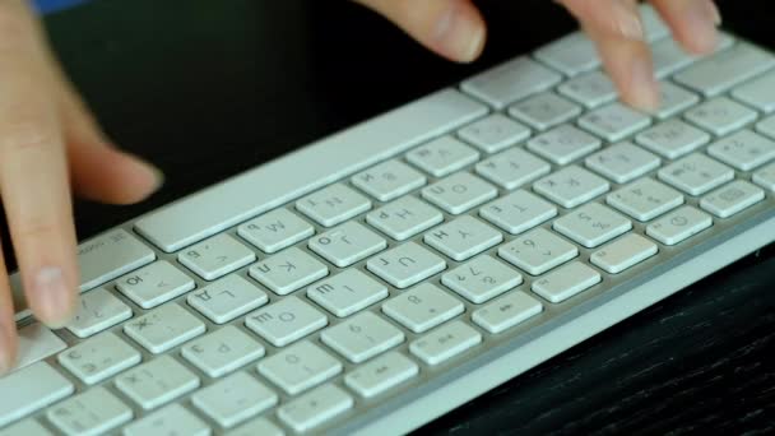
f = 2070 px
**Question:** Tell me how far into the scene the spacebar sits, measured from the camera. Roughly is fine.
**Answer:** 51cm

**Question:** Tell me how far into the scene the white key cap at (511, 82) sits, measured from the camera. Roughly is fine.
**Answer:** 55cm

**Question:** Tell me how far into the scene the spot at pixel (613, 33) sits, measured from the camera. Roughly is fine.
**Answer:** 54cm

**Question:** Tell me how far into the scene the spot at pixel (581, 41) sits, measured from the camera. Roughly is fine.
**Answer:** 57cm

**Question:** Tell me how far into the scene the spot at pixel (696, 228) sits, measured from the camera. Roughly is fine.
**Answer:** 48cm

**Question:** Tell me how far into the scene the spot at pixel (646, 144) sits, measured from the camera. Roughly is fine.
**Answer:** 52cm

